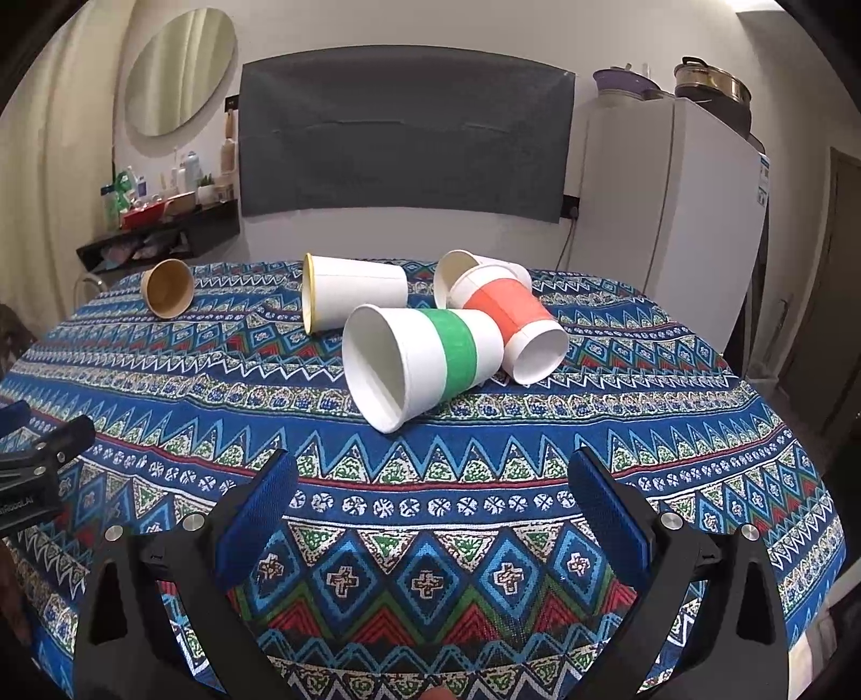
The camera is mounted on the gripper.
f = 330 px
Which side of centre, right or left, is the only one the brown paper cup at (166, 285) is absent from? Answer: right
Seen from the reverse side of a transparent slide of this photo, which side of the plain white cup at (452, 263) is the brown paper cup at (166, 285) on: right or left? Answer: right
